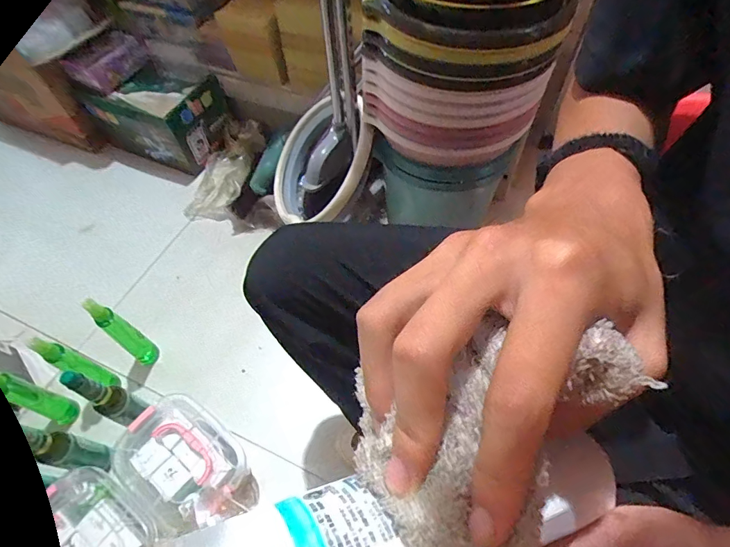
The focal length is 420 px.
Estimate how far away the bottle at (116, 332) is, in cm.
75.9
